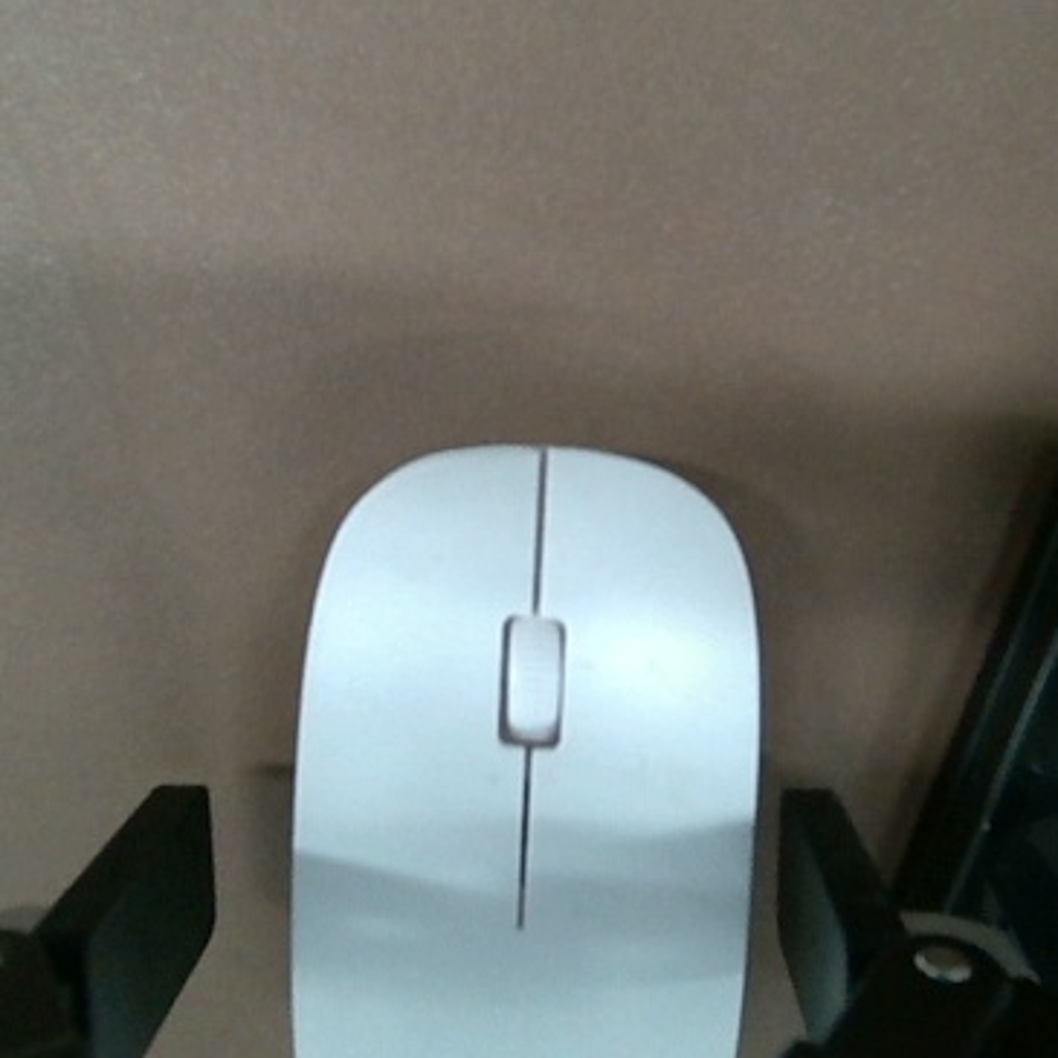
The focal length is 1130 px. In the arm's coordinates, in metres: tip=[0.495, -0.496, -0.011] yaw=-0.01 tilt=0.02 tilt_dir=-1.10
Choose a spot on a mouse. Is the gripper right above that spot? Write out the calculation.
Mouse: at (526, 772)
Where the gripper would land: (495, 875)
Gap right in the picture ≈ 0.007 m
Gap up in the picture ≈ 0.028 m
Picture right, in the arm's axes = (cos(yaw), sin(yaw)) = (cos(-0.01), sin(-0.01)) = (1.000, -0.010)
Picture up, in the arm's axes = (-sin(yaw), cos(yaw)) = (0.010, 1.000)
Move = gap right × picture right + gap up × picture up = 0.007 × (1.000, -0.010) + 0.028 × (0.010, 1.000) = (0.007, 0.028) m
Target = tip + move = (0.495, -0.496) + (0.007, 0.028) = (0.502, -0.468) m
Distance to move = √(0.007² + 0.028²) = 0.029 m
Lined up (within 0.02 m)? 0.029 ≥ 0.02, so no
